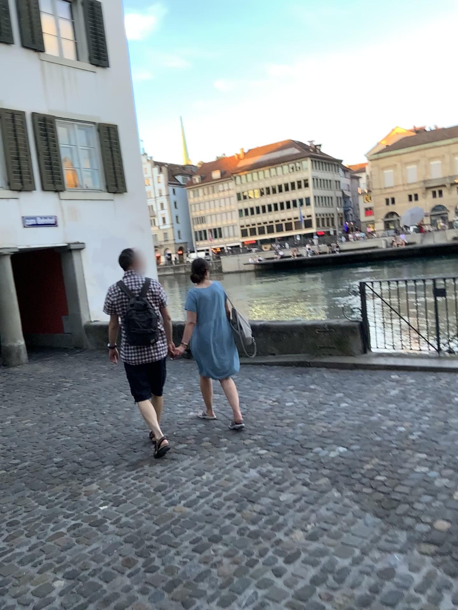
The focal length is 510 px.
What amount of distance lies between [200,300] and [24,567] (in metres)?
2.57

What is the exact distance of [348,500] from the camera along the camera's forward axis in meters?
3.03

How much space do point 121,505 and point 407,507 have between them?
1.76 m

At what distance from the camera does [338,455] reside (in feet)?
12.3

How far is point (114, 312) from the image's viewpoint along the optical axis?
4.12 metres

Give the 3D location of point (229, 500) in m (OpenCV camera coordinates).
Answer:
(0.01, 1.27, 3.20)

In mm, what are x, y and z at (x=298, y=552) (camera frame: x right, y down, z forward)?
(350, 1268, 2535)

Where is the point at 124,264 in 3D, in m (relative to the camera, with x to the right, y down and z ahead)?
(-0.85, -0.28, 4.17)

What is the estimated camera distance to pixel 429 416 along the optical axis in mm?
4426

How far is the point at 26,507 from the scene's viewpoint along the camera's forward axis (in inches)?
132

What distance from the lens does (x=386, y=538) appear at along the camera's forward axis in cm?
258

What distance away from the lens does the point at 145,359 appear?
164 inches

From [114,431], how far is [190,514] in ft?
6.38

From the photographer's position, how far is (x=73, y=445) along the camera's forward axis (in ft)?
14.7

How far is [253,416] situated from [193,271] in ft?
4.95

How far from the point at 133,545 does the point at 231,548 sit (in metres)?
0.55

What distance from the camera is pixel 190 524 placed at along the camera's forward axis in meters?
2.94
